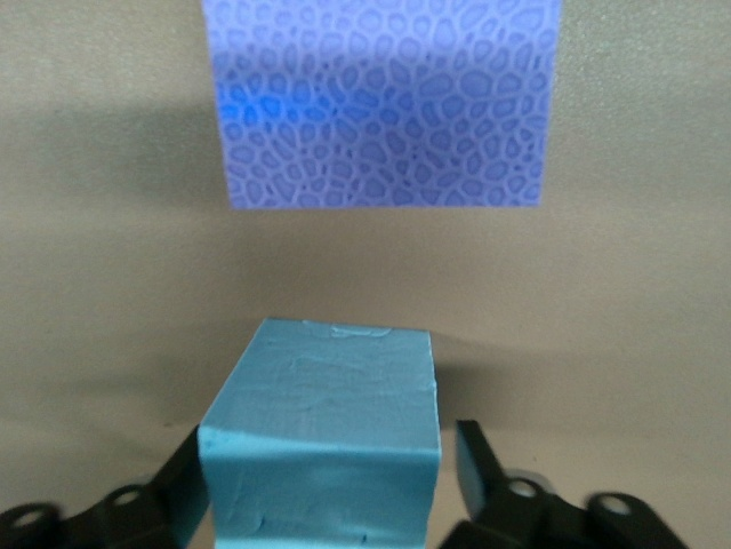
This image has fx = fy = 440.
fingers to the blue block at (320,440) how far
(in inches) Around 2.2 in, I'd say.
